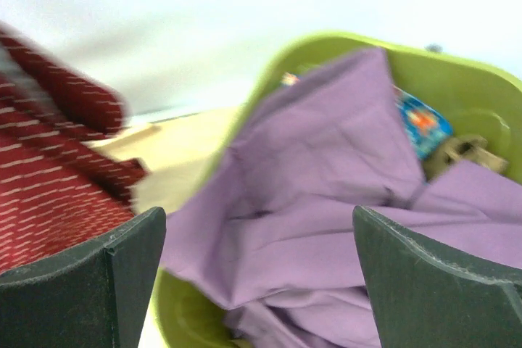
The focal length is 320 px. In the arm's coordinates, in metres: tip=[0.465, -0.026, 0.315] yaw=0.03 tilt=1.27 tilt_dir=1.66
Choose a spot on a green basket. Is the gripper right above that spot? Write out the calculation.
Green basket: pixel (487, 103)
Where the gripper would land: (291, 252)
Offset right in the image ≈ 0.202 m
Offset up in the image ≈ 0.145 m
Image right, in the arm's axes = (cos(yaw), sin(yaw)) = (cos(0.03), sin(0.03)) = (1.000, 0.030)
Image up, in the arm's axes = (-sin(yaw), cos(yaw)) = (-0.030, 1.000)
Move = offset right * image right + offset up * image up = 0.202 * (1.000, 0.030) + 0.145 * (-0.030, 1.000) = (0.198, 0.151) m
Goal = tip + move = (0.465, -0.026) + (0.198, 0.151) = (0.663, 0.125) m
Length of the move = sqrt(0.198^2 + 0.151^2) = 0.249 m
Lined up (within 0.02 m)? 0.249 >= 0.02, so no
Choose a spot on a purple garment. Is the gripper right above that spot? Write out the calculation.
Purple garment: pixel (318, 159)
Where the gripper would land: (291, 252)
Offset right in the image ≈ 0.030 m
Offset up in the image ≈ 0.091 m
Image right, in the arm's axes = (cos(yaw), sin(yaw)) = (cos(0.03), sin(0.03)) = (1.000, 0.030)
Image up, in the arm's axes = (-sin(yaw), cos(yaw)) = (-0.030, 1.000)
Move = offset right * image right + offset up * image up = 0.030 * (1.000, 0.030) + 0.091 * (-0.030, 1.000) = (0.027, 0.092) m
Goal = tip + move = (0.465, -0.026) + (0.027, 0.092) = (0.492, 0.066) m
Length of the move = sqrt(0.027^2 + 0.092^2) = 0.096 m
Lined up (within 0.02 m)? 0.096 >= 0.02, so no
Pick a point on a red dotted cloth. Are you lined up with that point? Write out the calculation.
Red dotted cloth: pixel (39, 192)
Where the gripper would land: (291, 252)
Offset right in the image ≈ -0.194 m
Offset up in the image ≈ 0.042 m
Image right, in the arm's axes = (cos(yaw), sin(yaw)) = (cos(0.03), sin(0.03)) = (1.000, 0.030)
Image up, in the arm's axes = (-sin(yaw), cos(yaw)) = (-0.030, 1.000)
Move = offset right * image right + offset up * image up = -0.194 * (1.000, 0.030) + 0.042 * (-0.030, 1.000) = (-0.195, 0.036) m
Goal = tip + move = (0.465, -0.026) + (-0.195, 0.036) = (0.270, 0.010) m
Length of the move = sqrt((-0.195)^2 + 0.036^2) = 0.198 m
Lined up (within 0.02 m)? 0.198 >= 0.02, so no
